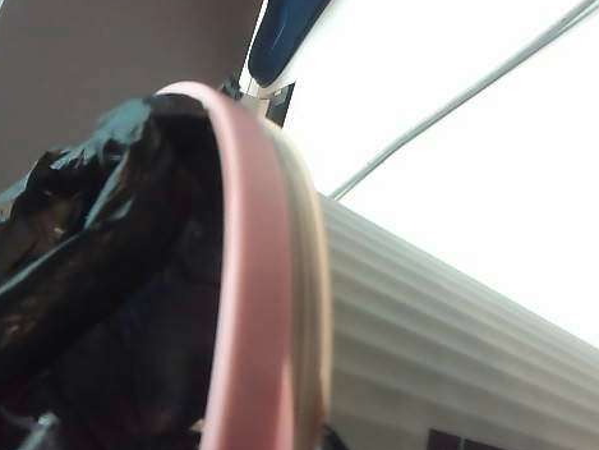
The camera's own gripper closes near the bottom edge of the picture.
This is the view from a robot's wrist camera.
If you want to line up with the bag at <55, 275>, is it a left or a right move?
Left
What is the projected distance from the fingertips to the bag at <55, 275> along the approach direction? (Unit: centimeters) Roughly is fine.
4 cm
